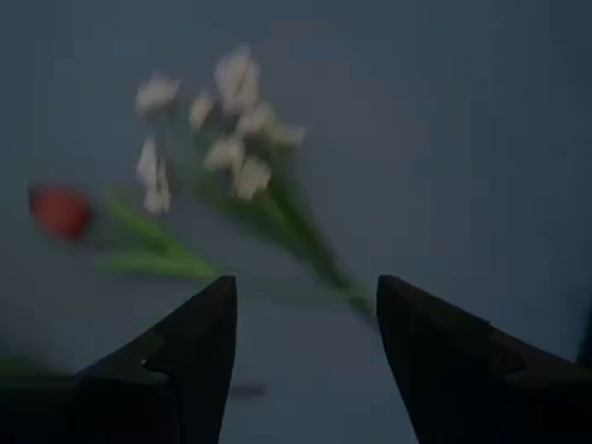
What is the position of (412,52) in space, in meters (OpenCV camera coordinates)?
(0.112, -0.163, 0.391)

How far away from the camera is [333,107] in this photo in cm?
36.8

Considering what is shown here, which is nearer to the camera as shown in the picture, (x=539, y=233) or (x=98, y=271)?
(x=98, y=271)

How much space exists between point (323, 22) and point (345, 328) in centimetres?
28.3

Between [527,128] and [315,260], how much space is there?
0.814 feet

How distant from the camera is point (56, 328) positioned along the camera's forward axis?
296 mm

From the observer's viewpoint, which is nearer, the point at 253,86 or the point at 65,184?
the point at 65,184

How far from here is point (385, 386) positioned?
0.331 metres

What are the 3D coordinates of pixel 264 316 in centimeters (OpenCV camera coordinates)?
(-2.6, 7.7, 32.5)

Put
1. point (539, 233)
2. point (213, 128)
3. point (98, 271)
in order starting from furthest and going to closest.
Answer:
1. point (539, 233)
2. point (213, 128)
3. point (98, 271)

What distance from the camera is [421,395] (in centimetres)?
8.1

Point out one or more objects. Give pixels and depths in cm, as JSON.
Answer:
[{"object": "red tulip", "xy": [62, 211], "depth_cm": 28.9}, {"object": "white-bloomed stem", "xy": [250, 163], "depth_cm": 33.6}]

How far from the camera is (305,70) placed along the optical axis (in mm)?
370

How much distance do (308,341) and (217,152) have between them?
0.572 ft

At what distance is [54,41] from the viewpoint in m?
0.336

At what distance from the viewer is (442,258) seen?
1.181ft

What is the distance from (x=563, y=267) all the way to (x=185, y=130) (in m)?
0.363

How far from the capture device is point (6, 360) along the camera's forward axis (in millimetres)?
286
